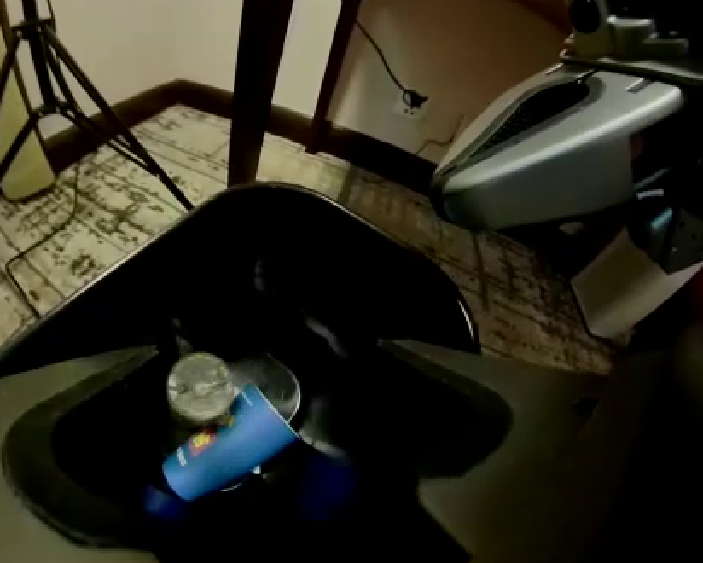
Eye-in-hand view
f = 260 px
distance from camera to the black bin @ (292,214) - 20 centimetres.
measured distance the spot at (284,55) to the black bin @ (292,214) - 68 centimetres.
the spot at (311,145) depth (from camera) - 72 centimetres.
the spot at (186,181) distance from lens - 50 centimetres.
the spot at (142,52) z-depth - 39 centimetres.
